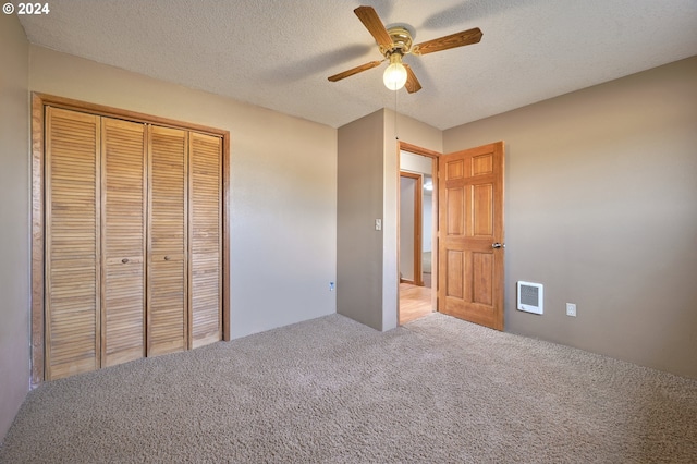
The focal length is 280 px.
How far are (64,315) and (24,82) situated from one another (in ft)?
5.53

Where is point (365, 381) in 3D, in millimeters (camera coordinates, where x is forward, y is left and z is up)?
(2146, -129, -1145)

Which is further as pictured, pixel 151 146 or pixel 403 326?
pixel 403 326

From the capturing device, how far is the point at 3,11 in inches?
61.2

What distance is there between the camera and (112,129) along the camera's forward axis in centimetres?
234

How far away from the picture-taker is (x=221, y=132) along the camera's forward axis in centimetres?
285

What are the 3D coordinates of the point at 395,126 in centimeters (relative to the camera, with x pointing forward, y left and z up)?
(327, -55, 122)

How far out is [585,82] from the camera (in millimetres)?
2529

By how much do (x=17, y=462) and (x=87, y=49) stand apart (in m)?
2.63

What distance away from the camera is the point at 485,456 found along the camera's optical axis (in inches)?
56.7

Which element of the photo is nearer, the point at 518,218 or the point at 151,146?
the point at 151,146

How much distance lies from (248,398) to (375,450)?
948mm

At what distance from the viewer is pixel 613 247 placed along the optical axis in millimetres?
2504

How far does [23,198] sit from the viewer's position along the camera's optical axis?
6.16 feet

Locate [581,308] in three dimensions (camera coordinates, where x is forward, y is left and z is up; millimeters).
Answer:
(2691, -2230, -736)

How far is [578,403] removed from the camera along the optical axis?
1.88 metres

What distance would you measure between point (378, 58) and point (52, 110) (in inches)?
99.2

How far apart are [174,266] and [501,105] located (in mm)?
3711

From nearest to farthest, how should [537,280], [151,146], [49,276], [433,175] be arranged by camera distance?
1. [49,276]
2. [151,146]
3. [537,280]
4. [433,175]

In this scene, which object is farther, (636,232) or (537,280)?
(537,280)

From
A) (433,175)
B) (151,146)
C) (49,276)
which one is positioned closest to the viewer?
(49,276)

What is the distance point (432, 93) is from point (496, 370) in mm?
2571

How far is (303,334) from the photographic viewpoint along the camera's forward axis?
10.00ft
